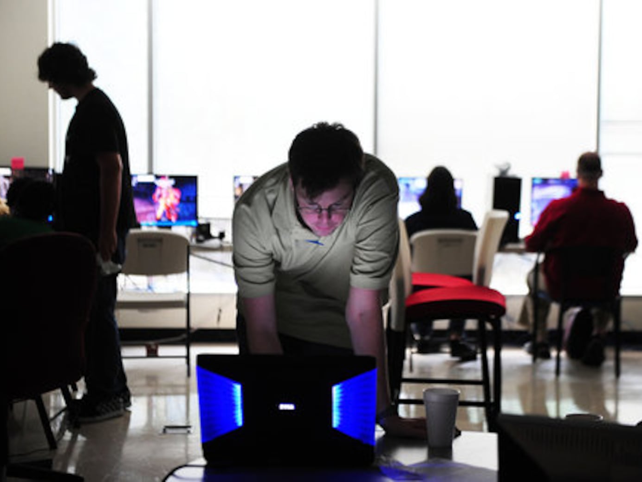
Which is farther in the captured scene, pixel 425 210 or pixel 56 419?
pixel 425 210

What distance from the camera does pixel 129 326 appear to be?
7251mm

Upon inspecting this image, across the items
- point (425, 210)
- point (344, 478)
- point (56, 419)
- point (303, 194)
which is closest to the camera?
point (344, 478)

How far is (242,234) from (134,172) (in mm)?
5258

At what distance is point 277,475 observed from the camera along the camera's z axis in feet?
5.64

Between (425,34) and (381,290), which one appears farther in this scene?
(425,34)

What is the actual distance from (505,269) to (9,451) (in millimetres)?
4659

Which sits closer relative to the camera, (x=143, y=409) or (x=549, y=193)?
(x=143, y=409)

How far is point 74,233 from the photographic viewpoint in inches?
161

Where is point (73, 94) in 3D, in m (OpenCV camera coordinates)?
(-1.11, -0.66, 4.50)

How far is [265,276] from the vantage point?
2.44 meters

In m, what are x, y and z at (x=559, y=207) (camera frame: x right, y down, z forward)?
(1.51, -0.21, 6.32)

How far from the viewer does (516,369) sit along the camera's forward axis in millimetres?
6288

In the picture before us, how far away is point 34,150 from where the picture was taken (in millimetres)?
7171

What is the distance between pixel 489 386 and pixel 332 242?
6.17 ft

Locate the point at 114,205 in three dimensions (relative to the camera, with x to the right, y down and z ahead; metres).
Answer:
(-0.90, -0.15, 4.36)

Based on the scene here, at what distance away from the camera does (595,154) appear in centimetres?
639

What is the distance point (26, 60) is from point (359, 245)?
5.36 meters

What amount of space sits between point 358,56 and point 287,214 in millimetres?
5349

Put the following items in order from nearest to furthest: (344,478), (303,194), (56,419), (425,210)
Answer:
(344,478)
(303,194)
(56,419)
(425,210)

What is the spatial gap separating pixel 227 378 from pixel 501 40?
6349 millimetres

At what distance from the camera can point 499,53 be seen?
301 inches

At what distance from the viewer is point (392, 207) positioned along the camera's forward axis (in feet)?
8.11
